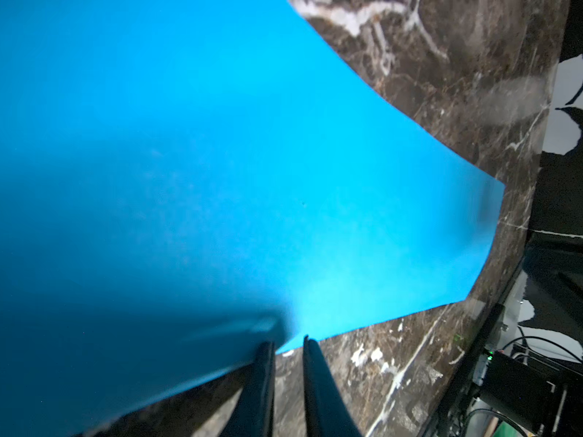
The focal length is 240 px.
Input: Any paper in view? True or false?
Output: True.
